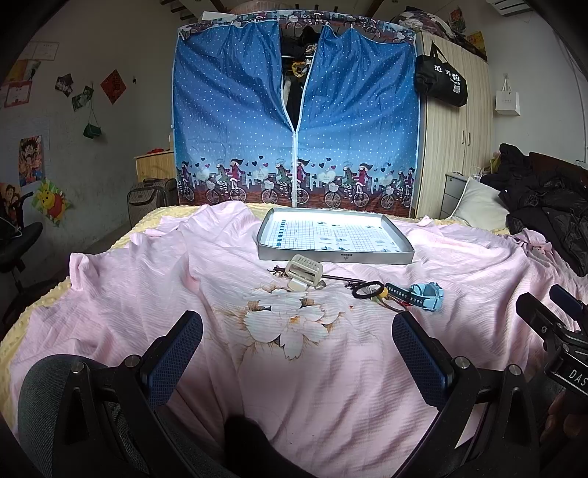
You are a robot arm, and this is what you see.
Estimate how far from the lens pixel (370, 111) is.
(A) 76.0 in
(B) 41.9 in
B
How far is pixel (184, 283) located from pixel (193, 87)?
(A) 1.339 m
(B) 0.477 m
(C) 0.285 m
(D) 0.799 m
A
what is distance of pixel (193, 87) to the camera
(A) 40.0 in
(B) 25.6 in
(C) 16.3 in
A
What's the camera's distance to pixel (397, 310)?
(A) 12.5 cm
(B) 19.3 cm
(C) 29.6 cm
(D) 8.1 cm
C
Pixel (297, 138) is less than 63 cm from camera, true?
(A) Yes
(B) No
B
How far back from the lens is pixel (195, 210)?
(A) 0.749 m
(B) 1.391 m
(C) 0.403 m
A
